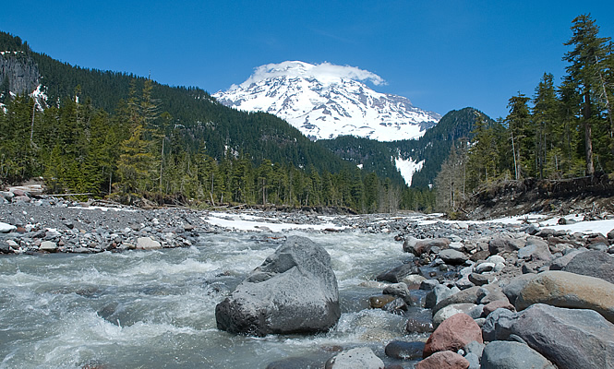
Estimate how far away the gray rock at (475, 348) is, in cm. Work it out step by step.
Edge pixels: (463, 348), (482, 354)
Real size ≈ 25.5 cm
Size in the image = √((482 - 463)² + (354 - 348)²) = 20 px
Focal length ≈ 350 px
Distance = focal length × real size / size in the image = 350 × 25.5 / 20 = 446.2 cm
